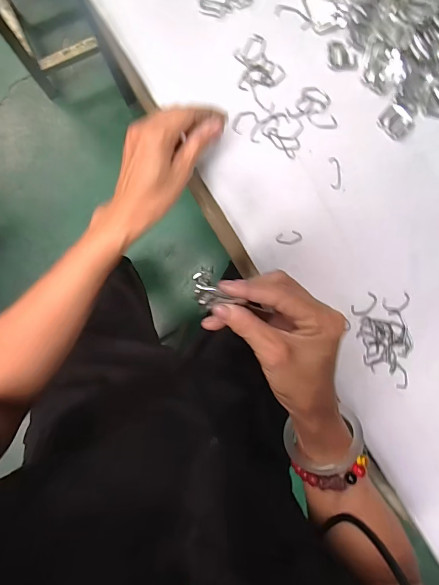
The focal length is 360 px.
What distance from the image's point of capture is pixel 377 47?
0.383 metres

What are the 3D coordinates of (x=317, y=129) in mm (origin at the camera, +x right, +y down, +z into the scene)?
(110, -184, 394)

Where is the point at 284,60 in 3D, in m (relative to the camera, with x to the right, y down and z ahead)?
(0.073, -0.262, 0.389)

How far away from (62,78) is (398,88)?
1.119 meters

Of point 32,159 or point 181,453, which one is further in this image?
point 32,159

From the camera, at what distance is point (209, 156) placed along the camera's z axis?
0.388 metres

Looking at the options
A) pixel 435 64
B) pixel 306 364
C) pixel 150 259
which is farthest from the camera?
pixel 150 259

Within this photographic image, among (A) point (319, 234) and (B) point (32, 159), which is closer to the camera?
(A) point (319, 234)

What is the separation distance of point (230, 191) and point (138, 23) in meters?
0.211

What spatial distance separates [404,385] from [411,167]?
248 mm

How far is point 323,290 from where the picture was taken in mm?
401

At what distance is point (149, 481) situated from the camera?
0.918 feet

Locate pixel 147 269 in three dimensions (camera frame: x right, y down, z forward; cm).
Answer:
(-22.9, -7.5, 113.6)

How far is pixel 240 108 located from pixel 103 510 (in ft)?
1.286

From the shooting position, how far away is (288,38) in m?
0.388

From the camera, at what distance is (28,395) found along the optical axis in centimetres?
30.8

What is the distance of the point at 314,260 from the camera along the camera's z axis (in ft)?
1.322

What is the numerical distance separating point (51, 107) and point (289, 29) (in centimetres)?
101.4

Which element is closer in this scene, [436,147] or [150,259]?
[436,147]

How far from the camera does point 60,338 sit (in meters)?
0.319

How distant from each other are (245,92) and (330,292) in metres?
0.243

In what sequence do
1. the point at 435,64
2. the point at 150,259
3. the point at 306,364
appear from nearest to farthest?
the point at 306,364, the point at 435,64, the point at 150,259

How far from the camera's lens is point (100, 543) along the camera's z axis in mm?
228
